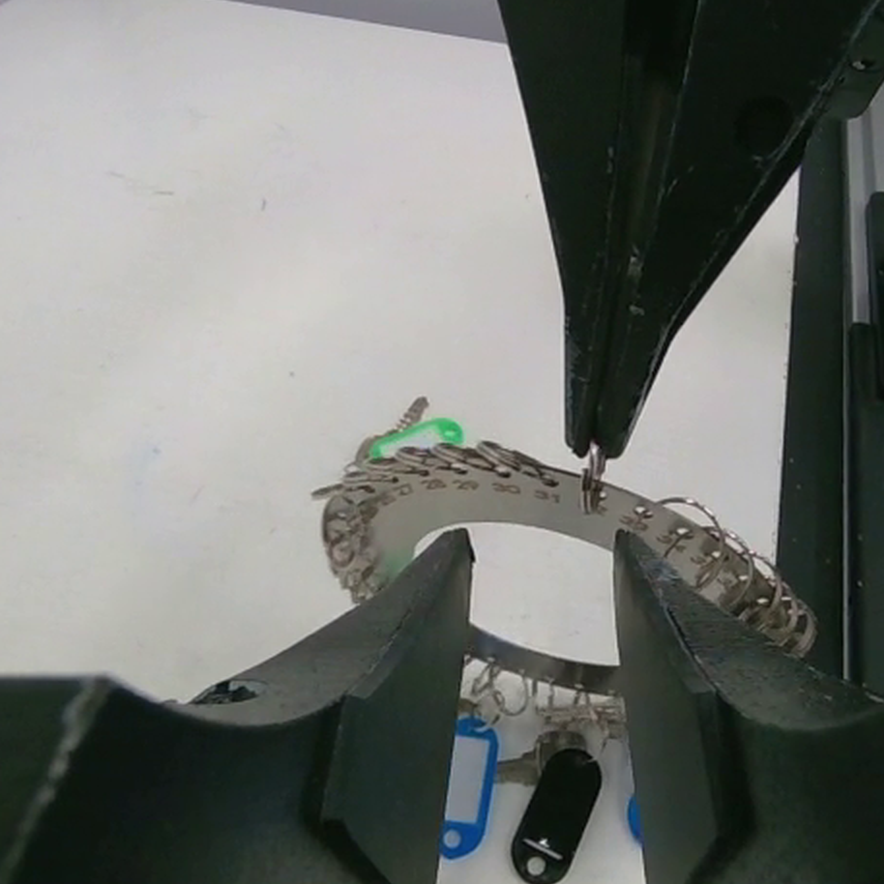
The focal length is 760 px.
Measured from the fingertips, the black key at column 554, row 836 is 16.5 centimetres away.
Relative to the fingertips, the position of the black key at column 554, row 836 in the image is lower.
